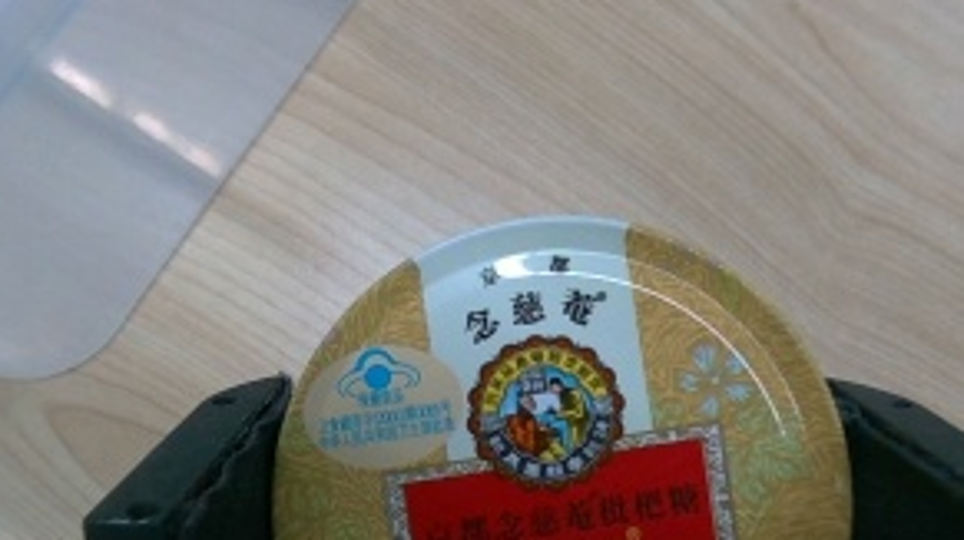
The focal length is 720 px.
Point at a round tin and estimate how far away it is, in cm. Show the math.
Location: (561, 521)
Edges: (276, 493), (846, 493)
Apparent size = 846 - 276 = 570 px
Real size ≈ 6.2 cm
Distance = focal length · real size / apparent size = 720 · 6.2 / 570 = 7.8 cm
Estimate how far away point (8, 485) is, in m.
0.190
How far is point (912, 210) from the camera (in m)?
0.218
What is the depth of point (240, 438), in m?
0.080
